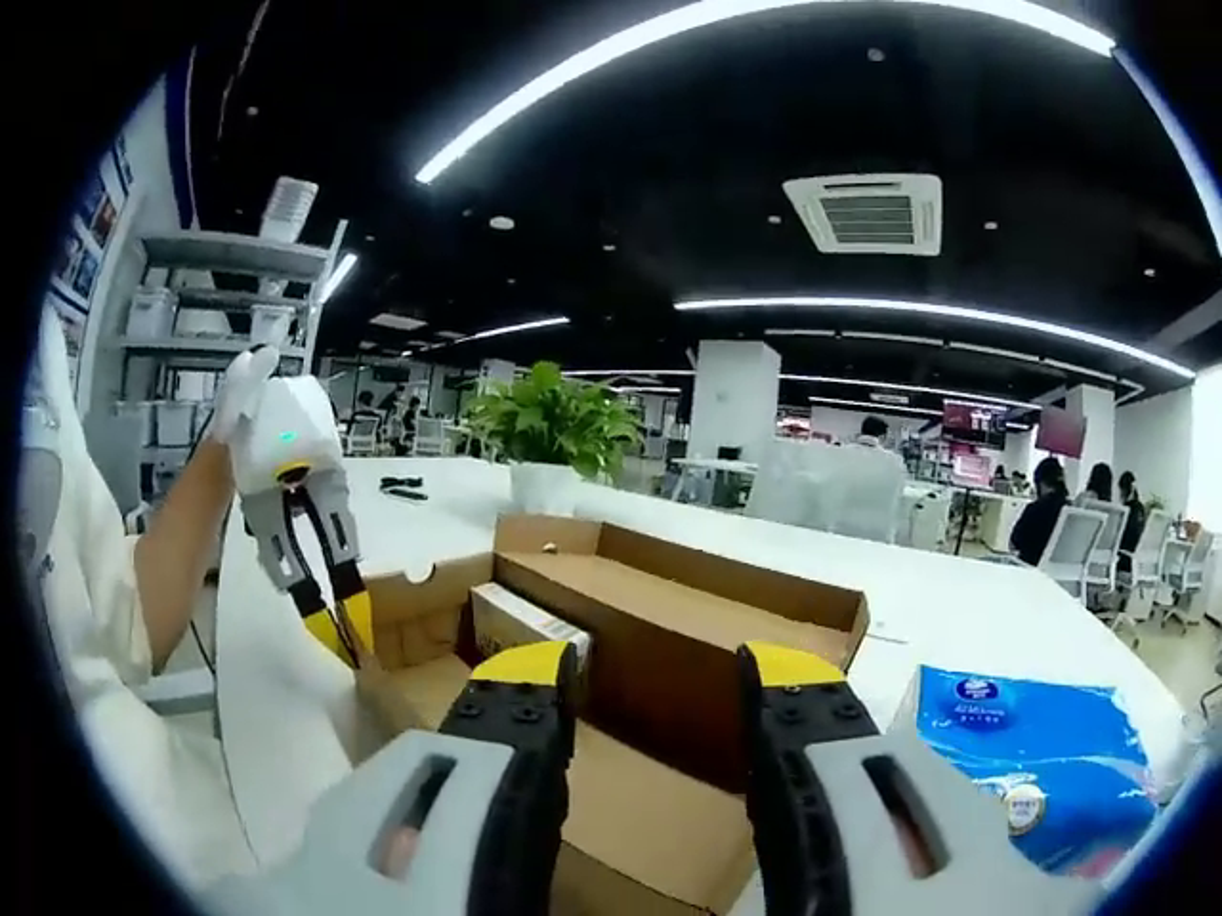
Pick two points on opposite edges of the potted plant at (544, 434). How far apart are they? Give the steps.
True span: about 24.4 cm
Edge pixels: (511, 463), (601, 385)
Span in pixels = sqrt((601 - 511)^2 + (463 - 385)^2) = 119 px
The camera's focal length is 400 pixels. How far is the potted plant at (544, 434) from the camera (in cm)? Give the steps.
Depth = focal length * true span / span in pixels = 400 * 24.4 / 119 = 82.0 cm
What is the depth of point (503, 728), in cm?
6.6
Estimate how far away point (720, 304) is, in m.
4.140
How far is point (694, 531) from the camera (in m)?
0.908
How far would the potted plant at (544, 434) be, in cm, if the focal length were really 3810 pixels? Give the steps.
Depth = focal length * true span / span in pixels = 3810 * 24.4 / 119 = 781.2 cm
